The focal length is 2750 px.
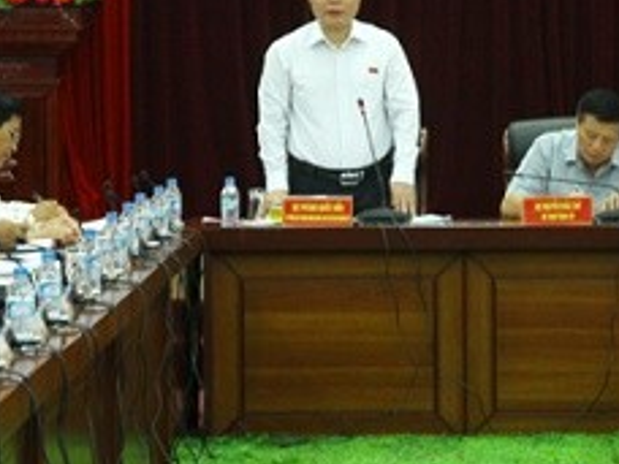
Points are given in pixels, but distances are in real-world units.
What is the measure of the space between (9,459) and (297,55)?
13.9ft

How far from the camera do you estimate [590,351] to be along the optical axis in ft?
25.4

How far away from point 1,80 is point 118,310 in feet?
13.9

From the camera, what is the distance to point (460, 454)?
7414 millimetres

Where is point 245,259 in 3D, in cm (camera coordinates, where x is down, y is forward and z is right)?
(8, 777, -18)

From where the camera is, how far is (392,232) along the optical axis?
7.73 meters

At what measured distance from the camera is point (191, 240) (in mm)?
7559

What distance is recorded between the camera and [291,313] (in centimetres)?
779

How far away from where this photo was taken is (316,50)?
8.55 m

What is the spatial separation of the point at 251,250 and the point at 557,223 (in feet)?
2.86

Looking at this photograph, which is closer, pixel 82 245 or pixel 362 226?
pixel 82 245

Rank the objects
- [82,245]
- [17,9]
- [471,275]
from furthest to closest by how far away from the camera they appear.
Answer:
[17,9] → [471,275] → [82,245]

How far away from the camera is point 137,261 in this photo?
682 centimetres

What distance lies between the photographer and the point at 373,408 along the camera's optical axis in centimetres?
779

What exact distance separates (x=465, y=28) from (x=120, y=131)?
145 centimetres

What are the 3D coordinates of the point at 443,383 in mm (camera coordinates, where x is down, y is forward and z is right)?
(429, 7757, 379)

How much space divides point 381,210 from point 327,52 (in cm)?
81

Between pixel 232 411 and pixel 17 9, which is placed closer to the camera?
pixel 232 411

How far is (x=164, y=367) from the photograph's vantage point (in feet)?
24.0

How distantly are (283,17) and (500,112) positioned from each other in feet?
3.14

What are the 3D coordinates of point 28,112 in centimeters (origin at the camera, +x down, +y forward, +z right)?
(-43, 989, -101)

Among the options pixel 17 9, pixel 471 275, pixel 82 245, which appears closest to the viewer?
pixel 82 245
